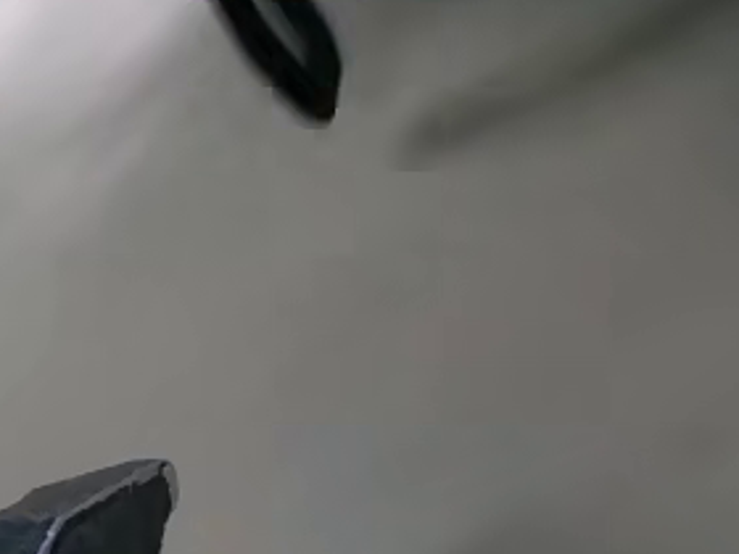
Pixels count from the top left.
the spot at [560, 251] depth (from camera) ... 14.4 cm
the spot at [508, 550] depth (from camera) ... 12.3 cm
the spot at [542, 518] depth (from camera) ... 12.3 cm
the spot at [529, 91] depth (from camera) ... 15.9 cm
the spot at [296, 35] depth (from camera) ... 17.9 cm
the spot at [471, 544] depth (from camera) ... 12.6 cm
